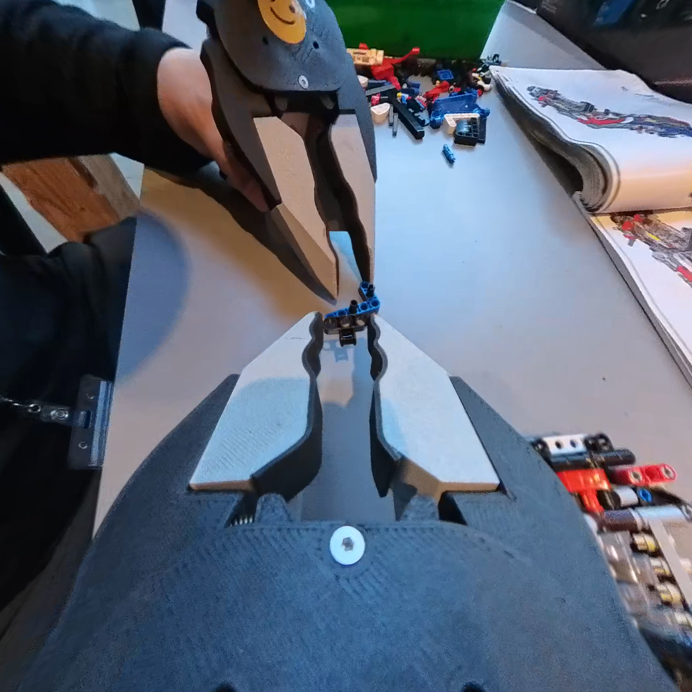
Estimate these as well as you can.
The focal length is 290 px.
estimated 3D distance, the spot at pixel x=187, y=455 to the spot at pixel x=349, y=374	0.117 meters
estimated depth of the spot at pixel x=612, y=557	0.114 meters
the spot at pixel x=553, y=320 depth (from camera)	0.205 meters
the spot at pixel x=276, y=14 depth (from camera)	0.145 meters
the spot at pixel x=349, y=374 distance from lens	0.179 meters
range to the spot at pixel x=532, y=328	0.200 meters
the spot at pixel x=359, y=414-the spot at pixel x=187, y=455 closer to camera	the spot at pixel x=187, y=455
